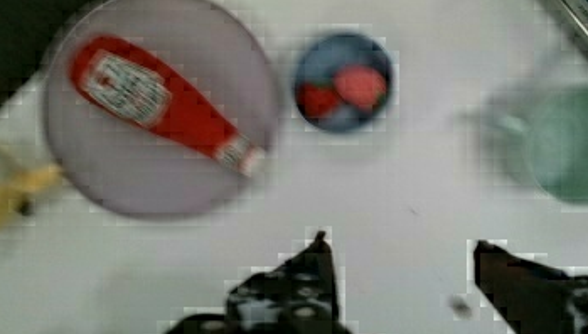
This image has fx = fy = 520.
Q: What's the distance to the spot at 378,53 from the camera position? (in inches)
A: ~22.8 inches
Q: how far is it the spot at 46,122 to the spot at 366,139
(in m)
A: ~0.357 meters
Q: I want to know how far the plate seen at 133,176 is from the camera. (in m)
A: ~0.583 meters
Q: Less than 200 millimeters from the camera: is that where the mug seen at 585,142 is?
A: no
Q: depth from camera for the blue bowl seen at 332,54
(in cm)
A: ~58.7 centimeters
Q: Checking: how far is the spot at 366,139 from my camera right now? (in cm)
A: ~59.0 centimeters
